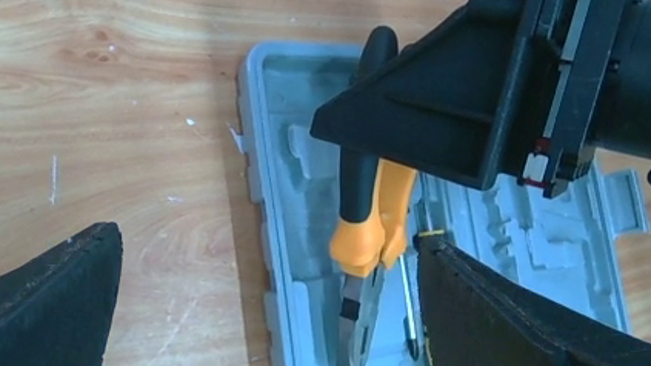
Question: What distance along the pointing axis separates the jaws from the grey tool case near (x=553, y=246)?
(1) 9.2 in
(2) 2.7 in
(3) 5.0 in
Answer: (3) 5.0 in

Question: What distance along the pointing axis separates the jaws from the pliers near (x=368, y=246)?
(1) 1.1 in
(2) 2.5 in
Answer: (2) 2.5 in

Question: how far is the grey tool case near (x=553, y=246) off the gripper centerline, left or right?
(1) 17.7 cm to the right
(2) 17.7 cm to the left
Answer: (1) 17.7 cm to the right

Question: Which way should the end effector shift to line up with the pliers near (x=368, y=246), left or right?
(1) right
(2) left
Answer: (1) right

